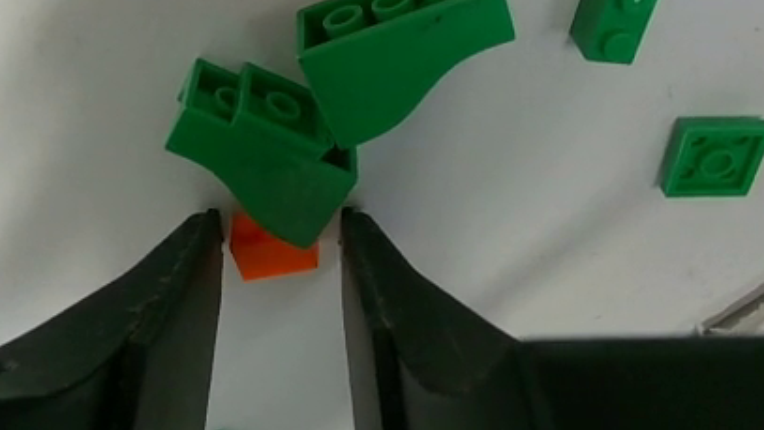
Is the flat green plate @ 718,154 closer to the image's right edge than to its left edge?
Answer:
Yes
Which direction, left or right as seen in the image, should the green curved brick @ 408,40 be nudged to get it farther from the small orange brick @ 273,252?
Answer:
Right
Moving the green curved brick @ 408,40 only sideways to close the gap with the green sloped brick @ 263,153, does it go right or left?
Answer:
Left
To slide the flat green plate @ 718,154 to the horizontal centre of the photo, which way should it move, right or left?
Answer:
Left
